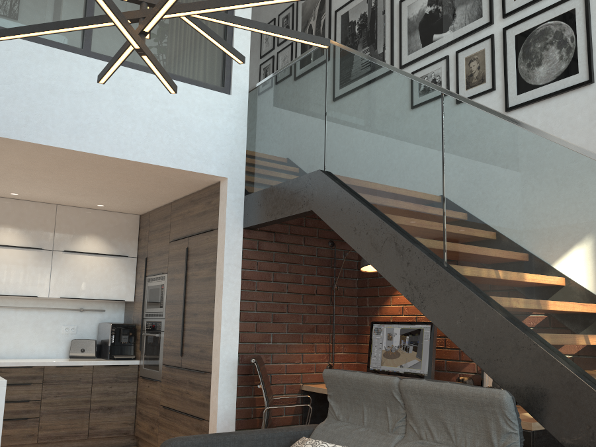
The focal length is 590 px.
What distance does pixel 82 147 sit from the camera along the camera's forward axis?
13.5 ft

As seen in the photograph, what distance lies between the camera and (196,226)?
5143 millimetres

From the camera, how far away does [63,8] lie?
13.9 feet

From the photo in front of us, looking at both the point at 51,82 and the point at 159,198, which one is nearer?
the point at 51,82

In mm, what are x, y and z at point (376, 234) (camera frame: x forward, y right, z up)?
(3387, 455, -63)

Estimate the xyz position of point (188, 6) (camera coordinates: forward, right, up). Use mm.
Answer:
(1660, -306, 609)

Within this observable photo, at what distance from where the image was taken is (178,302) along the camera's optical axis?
5.28 m

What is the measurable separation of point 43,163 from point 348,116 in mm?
2350

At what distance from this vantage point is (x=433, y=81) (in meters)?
4.83

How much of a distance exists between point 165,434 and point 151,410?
42 centimetres

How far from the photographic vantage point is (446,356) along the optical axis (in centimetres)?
439

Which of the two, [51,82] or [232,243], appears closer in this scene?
[51,82]

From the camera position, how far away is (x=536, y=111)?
3997 millimetres

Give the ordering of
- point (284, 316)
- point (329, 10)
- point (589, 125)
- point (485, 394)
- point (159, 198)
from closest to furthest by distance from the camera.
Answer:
point (485, 394), point (589, 125), point (284, 316), point (159, 198), point (329, 10)

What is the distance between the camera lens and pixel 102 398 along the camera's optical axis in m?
5.71

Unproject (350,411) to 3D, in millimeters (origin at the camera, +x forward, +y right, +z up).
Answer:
(3235, 294, -1045)

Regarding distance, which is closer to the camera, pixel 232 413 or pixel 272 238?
pixel 232 413

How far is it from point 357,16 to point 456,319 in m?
3.89

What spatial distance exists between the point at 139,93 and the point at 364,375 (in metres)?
2.70

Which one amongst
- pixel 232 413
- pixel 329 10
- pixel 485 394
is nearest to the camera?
pixel 485 394

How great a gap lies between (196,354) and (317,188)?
6.13 feet

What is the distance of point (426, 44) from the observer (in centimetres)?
495

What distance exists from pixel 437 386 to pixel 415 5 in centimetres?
362
